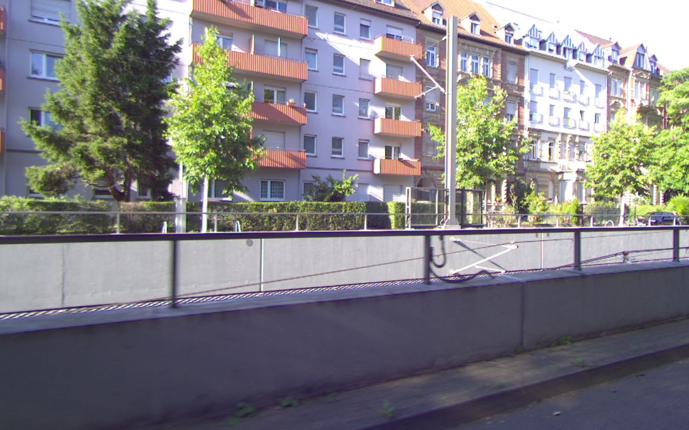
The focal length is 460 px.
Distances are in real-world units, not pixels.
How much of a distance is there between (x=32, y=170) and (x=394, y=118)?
22.3 meters

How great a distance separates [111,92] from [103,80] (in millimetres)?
675

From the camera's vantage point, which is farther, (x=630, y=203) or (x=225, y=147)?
(x=630, y=203)

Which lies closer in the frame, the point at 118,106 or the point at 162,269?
the point at 162,269

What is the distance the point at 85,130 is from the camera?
2407 cm

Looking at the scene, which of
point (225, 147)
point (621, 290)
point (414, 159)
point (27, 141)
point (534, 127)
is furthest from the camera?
point (534, 127)

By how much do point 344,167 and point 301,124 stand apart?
168 inches

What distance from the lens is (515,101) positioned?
41.4 m

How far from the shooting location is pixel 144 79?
21.8 meters

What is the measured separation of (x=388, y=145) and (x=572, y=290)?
34.6 metres

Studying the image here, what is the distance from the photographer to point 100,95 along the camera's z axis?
23287 millimetres

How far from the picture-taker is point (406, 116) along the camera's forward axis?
35731 mm

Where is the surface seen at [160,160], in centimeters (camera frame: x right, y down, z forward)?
(-900, -260, 2318)

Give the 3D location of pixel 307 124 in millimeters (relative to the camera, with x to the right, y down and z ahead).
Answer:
(-2553, -6065, 31921)

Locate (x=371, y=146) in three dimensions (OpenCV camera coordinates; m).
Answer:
(2.02, -4.95, 34.33)

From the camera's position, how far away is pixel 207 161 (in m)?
18.7

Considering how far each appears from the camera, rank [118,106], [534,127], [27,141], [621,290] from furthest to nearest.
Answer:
1. [534,127]
2. [27,141]
3. [118,106]
4. [621,290]

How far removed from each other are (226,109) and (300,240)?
981cm

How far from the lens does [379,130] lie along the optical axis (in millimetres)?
34740

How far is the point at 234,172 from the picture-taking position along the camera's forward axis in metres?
19.9

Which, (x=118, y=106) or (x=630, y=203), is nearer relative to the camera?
(x=118, y=106)

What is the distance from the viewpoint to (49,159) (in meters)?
25.2

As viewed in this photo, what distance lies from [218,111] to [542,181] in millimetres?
34511
